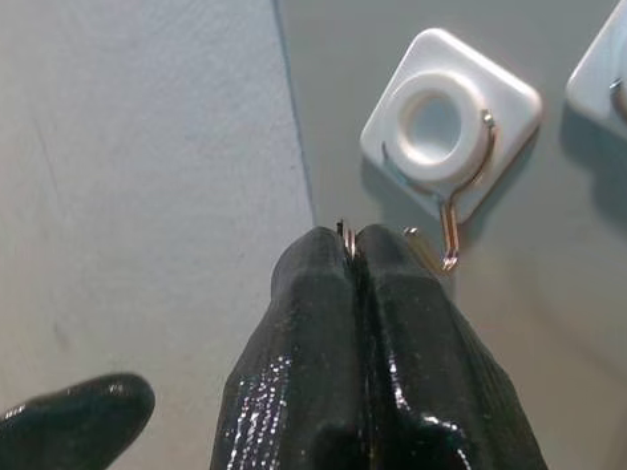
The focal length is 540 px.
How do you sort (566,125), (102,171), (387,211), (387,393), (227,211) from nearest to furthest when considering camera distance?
(387,393)
(566,125)
(387,211)
(227,211)
(102,171)

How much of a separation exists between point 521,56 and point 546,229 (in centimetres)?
4.0

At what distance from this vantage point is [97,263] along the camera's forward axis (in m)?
0.302

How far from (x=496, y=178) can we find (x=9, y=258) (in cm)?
37.7

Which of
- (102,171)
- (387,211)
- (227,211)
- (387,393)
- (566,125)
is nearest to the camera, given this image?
(387,393)

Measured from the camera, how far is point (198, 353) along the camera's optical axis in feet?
0.796

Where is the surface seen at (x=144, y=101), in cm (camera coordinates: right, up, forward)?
(-7.8, 6.2, 24.8)

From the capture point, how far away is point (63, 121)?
0.304m

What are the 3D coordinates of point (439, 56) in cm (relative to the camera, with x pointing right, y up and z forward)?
(3.1, 4.4, 13.2)

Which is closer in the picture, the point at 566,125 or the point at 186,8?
the point at 566,125

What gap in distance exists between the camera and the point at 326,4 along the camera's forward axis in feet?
0.540

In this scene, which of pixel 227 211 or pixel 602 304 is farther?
pixel 227 211

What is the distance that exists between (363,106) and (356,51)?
0.054ft

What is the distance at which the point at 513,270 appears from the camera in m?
0.134

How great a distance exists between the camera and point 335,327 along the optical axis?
6.7 cm

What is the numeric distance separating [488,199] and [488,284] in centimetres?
2.2

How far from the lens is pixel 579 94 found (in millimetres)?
115

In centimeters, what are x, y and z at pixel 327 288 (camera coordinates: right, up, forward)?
(0.2, -0.7, 7.3)

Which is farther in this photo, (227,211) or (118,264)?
(118,264)

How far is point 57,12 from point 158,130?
104 mm

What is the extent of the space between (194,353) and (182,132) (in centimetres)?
9.9

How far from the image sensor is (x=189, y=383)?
25.0cm

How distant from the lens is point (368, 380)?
0.066 meters
